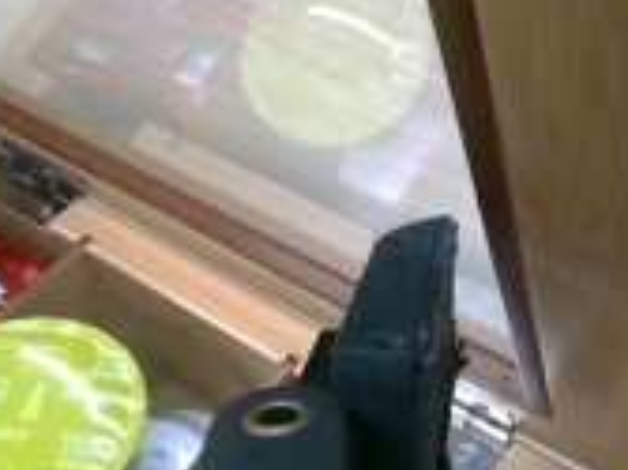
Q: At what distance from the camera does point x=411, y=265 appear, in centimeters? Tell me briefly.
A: Point x=411, y=265 sits about 8.0 cm away.
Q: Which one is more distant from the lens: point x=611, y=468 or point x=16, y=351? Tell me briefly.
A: Point x=16, y=351 is farther.
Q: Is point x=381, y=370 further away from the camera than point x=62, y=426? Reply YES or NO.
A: NO
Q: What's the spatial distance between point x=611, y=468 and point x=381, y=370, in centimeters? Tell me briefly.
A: 10.1 cm or so.
